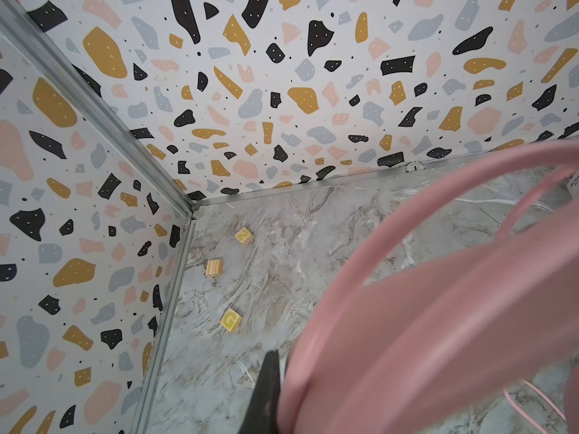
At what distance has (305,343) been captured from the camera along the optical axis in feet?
0.185

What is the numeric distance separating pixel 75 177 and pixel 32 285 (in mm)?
171

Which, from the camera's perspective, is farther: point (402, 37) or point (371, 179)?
point (371, 179)

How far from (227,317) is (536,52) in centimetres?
65.1

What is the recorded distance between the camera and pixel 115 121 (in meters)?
0.471

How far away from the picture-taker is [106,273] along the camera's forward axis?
445mm

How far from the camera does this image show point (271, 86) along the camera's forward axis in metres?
0.436

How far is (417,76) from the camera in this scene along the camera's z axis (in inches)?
16.61

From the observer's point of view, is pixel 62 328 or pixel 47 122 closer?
pixel 62 328

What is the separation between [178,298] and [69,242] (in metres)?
0.205

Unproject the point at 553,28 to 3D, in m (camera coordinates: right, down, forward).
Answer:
(0.386, -0.258, 0.367)

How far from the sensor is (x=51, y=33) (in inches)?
14.75

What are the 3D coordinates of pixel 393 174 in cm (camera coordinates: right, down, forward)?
(23.7, -9.0, 55.8)

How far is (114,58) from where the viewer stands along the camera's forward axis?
0.400 meters

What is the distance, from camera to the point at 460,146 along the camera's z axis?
0.525m

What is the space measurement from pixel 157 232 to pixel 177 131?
22.5 cm

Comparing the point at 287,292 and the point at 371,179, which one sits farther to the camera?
the point at 371,179
